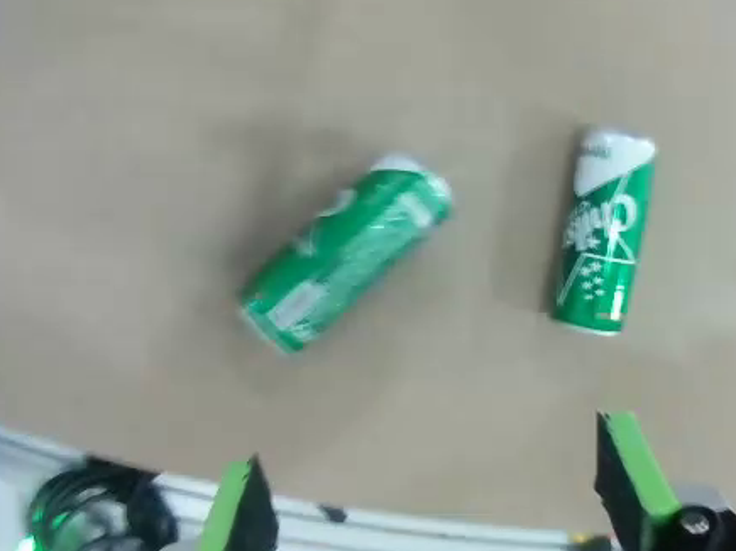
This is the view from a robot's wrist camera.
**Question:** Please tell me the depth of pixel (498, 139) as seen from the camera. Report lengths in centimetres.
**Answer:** approximately 41.3 centimetres

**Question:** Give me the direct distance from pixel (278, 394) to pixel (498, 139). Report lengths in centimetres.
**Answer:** approximately 22.9 centimetres

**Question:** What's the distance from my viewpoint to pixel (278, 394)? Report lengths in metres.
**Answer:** approximately 0.394 metres

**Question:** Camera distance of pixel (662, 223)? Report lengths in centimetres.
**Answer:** approximately 45.4 centimetres

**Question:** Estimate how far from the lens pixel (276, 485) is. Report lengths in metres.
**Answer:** approximately 0.402 metres

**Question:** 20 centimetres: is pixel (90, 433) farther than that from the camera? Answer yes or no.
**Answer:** yes

